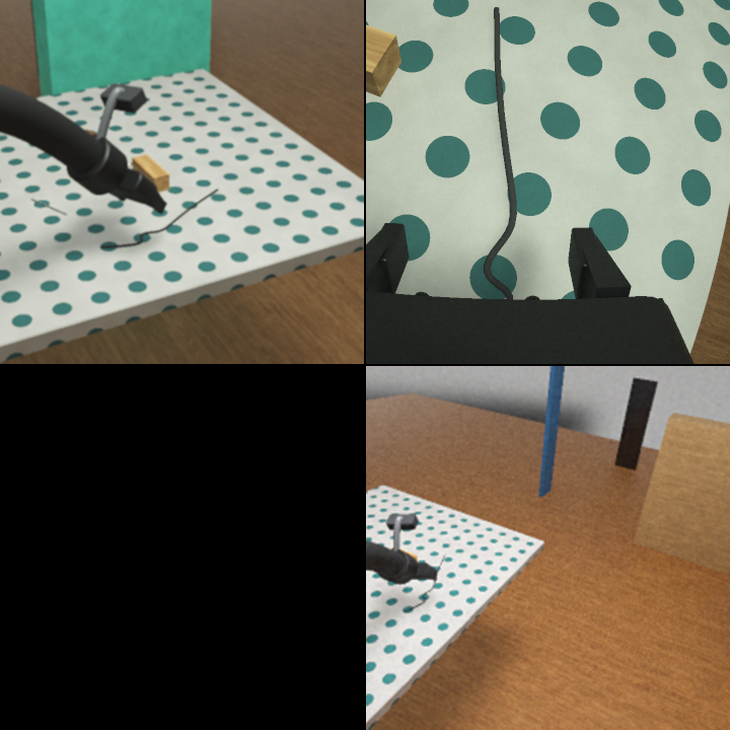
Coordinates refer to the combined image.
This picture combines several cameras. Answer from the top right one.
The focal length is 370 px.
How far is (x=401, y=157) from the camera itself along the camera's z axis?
0.702 feet

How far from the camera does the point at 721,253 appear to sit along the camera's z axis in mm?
1102

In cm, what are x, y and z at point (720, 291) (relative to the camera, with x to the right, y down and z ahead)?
(55.1, 34.9, 106.7)

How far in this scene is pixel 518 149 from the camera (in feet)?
0.765

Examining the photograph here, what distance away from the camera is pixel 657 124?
264mm

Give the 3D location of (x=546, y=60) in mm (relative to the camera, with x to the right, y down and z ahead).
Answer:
(0, -87, 257)

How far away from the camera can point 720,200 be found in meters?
0.261

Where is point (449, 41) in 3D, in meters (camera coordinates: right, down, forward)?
(-0.069, -0.100, 0.243)

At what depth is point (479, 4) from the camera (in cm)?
25.8

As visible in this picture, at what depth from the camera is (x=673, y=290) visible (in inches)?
9.17

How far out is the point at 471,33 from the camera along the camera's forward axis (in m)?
0.249

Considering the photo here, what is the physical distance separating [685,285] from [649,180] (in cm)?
7.6

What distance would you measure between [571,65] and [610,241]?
127 mm

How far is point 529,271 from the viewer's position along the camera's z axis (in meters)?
0.215
